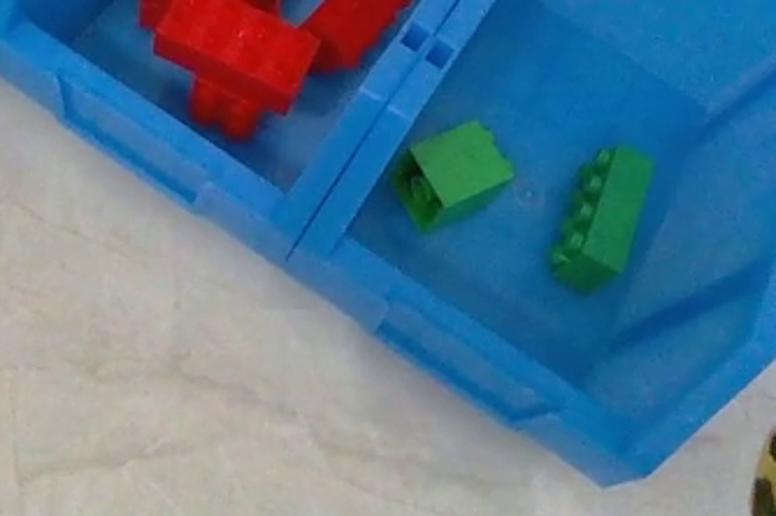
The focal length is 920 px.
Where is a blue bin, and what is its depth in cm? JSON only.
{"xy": [651, 12], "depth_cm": 46.3}
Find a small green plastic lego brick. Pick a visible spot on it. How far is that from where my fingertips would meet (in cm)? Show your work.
Where the fingertips would meet: at (305, 477), depth: about 9.3 cm
Small green plastic lego brick: at (449, 175), depth: about 39.6 cm
Ahead = object depth - fingertip depth = 39.6 - 9.3 = 30.3 cm
Right of the fingertips: about 6.7 cm
Down from the fingertips: about -1.7 cm
Distance = sqrt(ahead^2 + right^2 + down^2) = sqrt(30.3^2 + 6.7^2 + (-1.7)^2) = 31.1 cm
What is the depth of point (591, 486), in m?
0.378
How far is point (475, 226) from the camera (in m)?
0.421
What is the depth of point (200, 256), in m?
0.390
